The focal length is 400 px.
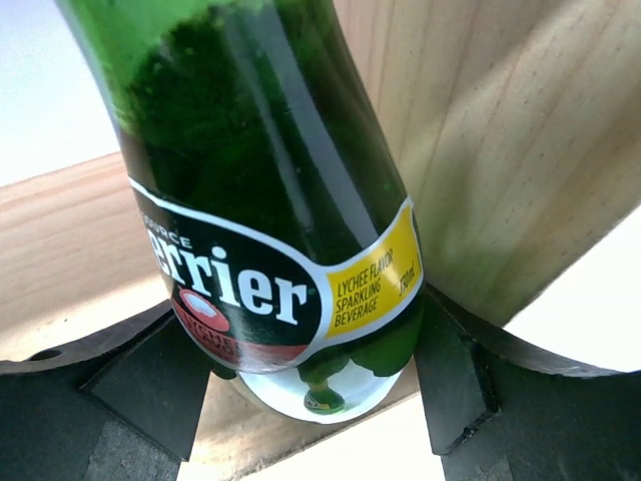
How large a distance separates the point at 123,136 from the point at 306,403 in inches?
3.03

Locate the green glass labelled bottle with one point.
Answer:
[250, 180]

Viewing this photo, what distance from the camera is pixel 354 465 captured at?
0.502 ft

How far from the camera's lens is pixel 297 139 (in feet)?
0.204

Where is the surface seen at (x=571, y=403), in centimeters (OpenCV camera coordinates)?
(3.1, 2.1, 4.9)

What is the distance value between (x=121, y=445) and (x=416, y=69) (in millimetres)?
109

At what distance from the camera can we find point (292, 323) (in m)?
0.079

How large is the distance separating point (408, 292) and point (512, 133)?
0.041 m

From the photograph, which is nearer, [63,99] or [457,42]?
[457,42]

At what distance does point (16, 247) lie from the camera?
0.673ft

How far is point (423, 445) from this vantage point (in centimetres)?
15.5

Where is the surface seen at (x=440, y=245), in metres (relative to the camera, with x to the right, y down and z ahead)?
(0.036, 0.002, 0.126)

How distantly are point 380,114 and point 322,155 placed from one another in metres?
0.072

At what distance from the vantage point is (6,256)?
0.203 meters

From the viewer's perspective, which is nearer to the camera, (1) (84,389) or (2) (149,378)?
(1) (84,389)

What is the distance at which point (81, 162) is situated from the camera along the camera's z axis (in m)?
0.240

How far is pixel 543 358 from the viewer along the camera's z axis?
74mm

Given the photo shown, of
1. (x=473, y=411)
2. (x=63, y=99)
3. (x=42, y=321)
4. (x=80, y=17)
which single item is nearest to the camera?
(x=80, y=17)
